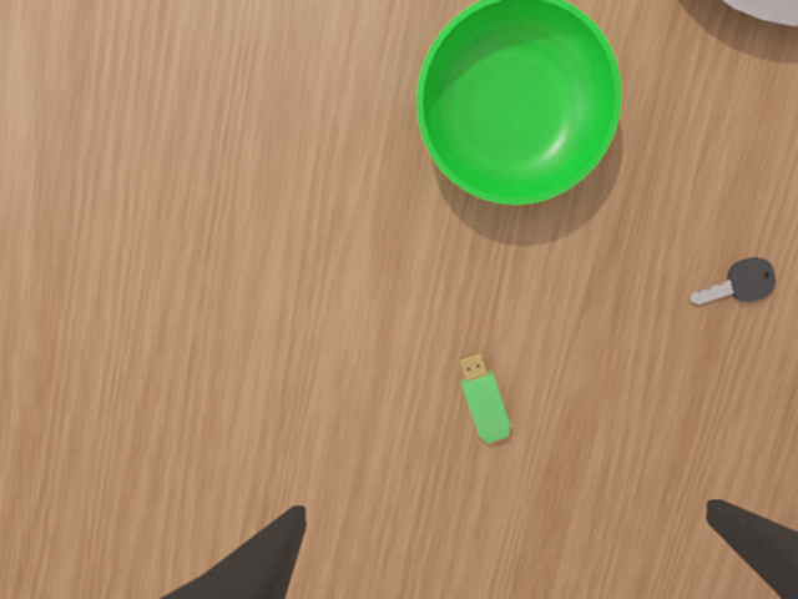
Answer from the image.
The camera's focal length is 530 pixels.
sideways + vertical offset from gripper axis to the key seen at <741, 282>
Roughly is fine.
148 millimeters right and 51 millimeters up
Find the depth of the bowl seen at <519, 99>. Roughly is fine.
262 millimeters
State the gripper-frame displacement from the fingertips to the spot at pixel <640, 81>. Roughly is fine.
91 millimeters right, 152 millimeters up and 139 millimeters forward
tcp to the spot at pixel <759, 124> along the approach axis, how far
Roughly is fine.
138 millimeters
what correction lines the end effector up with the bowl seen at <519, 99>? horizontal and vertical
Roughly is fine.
31 millimeters right and 143 millimeters up
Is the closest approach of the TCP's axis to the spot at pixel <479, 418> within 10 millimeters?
no
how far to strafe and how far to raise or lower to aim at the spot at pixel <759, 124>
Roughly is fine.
152 millimeters right and 131 millimeters up
